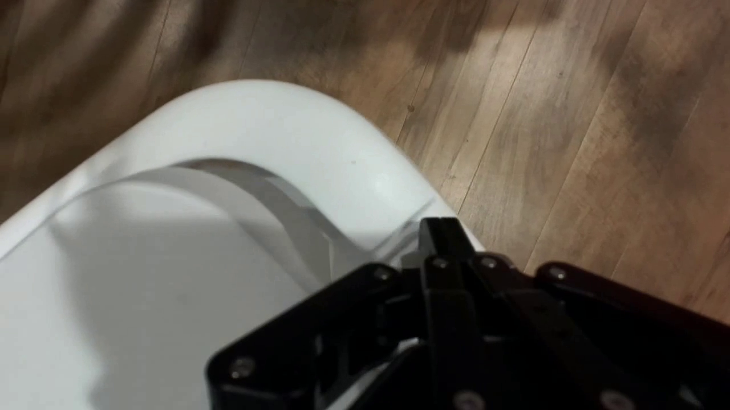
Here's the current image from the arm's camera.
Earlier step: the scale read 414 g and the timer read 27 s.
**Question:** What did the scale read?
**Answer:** 414 g

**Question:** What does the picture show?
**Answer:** A black gripper is at the rim of a white plastic object with rounded corners, above wood-look flooring.

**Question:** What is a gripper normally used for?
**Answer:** It is used for grasping and holding things.

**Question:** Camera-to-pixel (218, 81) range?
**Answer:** 744 millimetres

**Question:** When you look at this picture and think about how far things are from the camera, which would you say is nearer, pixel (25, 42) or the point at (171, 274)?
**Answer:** The point at (171, 274)

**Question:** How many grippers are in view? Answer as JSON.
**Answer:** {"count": 1}

